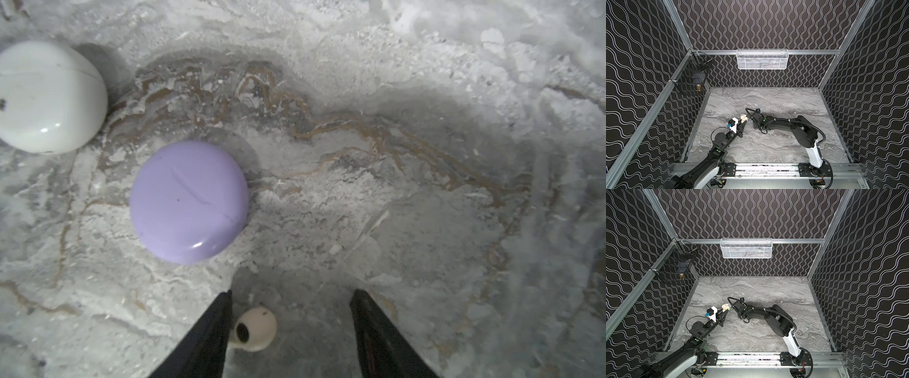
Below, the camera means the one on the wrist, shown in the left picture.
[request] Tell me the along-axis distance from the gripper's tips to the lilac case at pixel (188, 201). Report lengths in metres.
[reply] 0.012 metres
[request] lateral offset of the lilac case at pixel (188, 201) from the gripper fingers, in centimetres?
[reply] left by 4.1 centimetres
